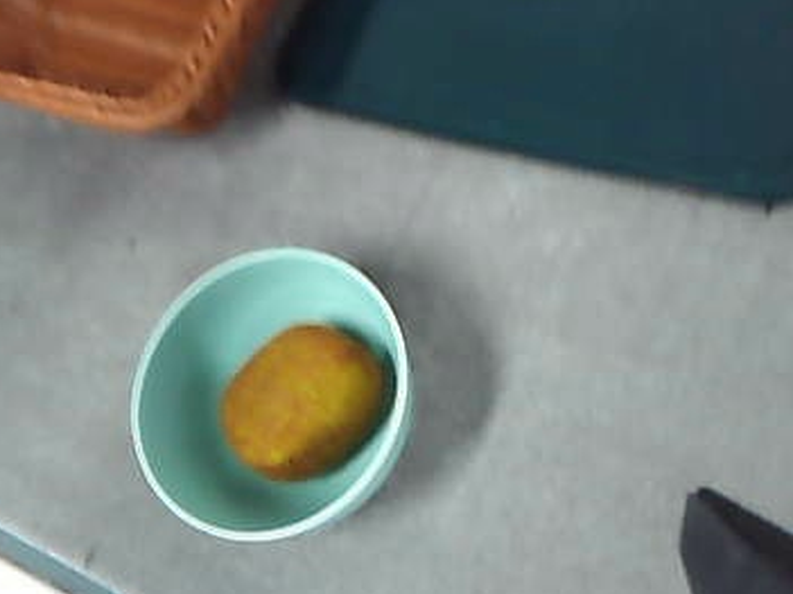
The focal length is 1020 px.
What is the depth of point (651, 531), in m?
0.38
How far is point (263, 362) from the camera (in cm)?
42.7
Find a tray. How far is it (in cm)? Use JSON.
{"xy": [606, 12], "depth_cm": 46.8}
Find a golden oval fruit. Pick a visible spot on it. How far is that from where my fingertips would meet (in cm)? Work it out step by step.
Where the fingertips would meet: at (315, 524), depth ≈ 12.3 cm
Golden oval fruit: at (306, 400), depth ≈ 41.2 cm
Ahead = object depth − fingertip depth = 41.2 − 12.3 = 28.9 cm
Right of the fingertips ≈ -0.2 cm
Down from the fingertips ≈ 2.0 cm
Straight-line distance = √(ahead² + right² + down²) = √(28.9² + (-0.2)² + 2.0²) = 29.0 cm
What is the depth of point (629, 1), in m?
0.47
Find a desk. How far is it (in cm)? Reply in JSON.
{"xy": [629, 396], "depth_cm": 40.5}
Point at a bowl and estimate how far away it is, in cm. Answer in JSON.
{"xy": [188, 396], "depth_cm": 44.6}
